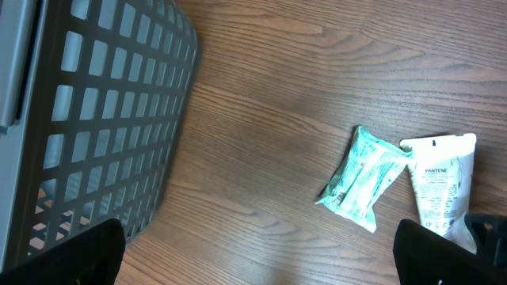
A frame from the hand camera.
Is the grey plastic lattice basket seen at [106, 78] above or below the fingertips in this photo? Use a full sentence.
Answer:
In the photo, the grey plastic lattice basket seen at [106, 78] is above the fingertips.
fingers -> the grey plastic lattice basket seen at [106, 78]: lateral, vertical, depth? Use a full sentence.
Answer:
The three-part move needed to put the fingertips on the grey plastic lattice basket is 12.1cm to the left, 2.8cm up and 14.0cm forward.
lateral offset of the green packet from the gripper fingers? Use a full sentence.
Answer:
The left-right offset of the green packet with respect to the end effector is 15.9cm to the right.
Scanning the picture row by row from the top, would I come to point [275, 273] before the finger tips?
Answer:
No.
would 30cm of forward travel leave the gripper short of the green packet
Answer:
No
